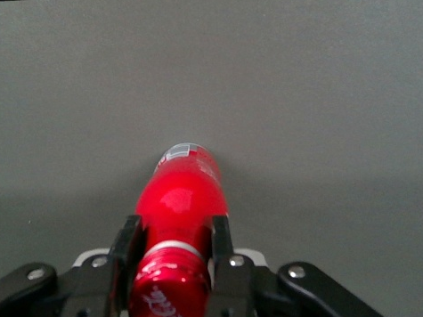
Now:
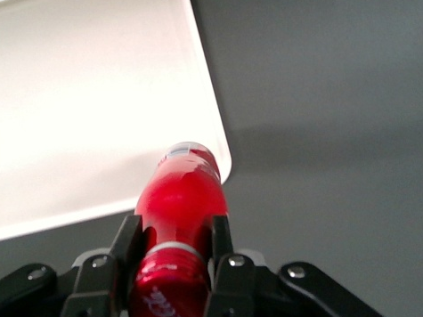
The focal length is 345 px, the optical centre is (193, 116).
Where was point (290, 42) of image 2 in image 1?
out of view
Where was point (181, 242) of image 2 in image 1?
moved
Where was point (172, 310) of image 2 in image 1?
moved
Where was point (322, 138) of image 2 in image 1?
out of view
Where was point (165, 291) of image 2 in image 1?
moved
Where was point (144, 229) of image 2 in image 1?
on the gripper
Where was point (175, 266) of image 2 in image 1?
moved
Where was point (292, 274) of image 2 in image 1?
on the gripper
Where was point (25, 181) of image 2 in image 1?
out of view
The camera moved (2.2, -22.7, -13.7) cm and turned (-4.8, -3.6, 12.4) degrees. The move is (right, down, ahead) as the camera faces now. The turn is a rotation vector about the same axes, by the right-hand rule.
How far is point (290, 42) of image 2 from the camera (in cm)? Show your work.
Same point in image 1: out of view, so can't triangulate
Estimated depth ≈ 37.7 cm
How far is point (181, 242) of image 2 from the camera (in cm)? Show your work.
Same point in image 1: it moved, so can't triangulate
Estimated depth ≈ 13.0 cm
